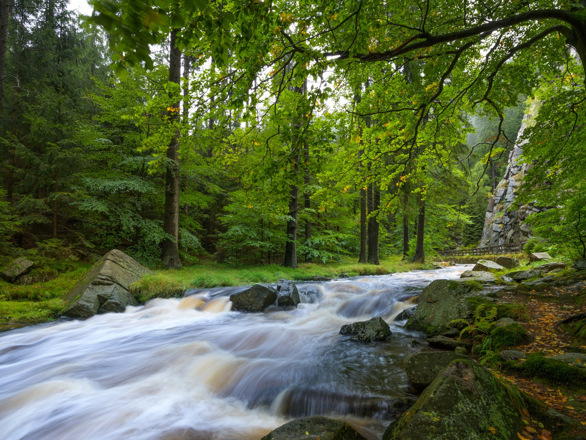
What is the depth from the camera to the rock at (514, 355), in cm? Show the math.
Edges: (498, 356), (526, 354)
Real size across the view: about 34.6 cm
Apparent size = sqrt((526 - 498)^2 + (356 - 354)^2) = 28 px
Focal length: about 310 px
Distance = focal length * real size / apparent size = 310 * 34.6 / 28 = 383.1 cm
